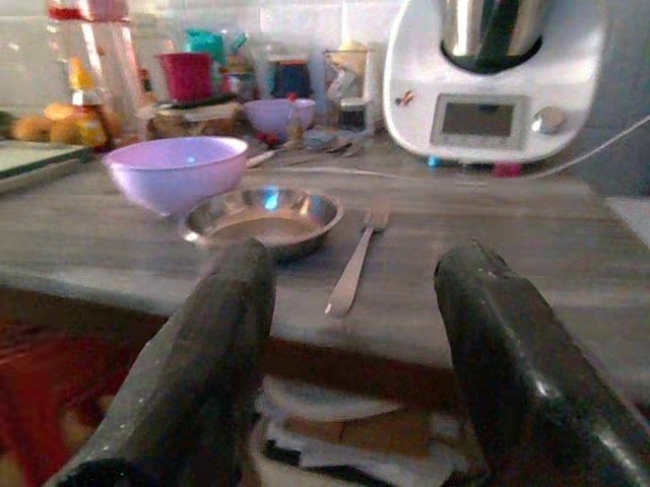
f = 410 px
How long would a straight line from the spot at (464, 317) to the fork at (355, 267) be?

248 mm

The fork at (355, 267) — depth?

328 mm

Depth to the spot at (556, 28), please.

567 mm

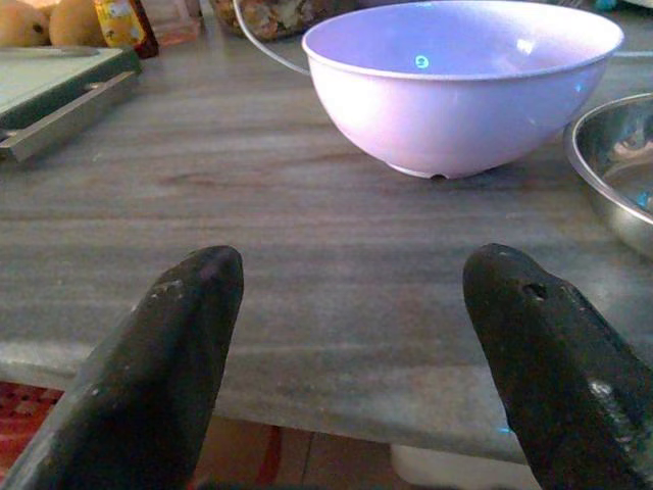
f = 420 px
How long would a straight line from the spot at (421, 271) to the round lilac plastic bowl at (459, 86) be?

68 mm

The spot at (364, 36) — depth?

247 mm

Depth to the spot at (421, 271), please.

161 mm

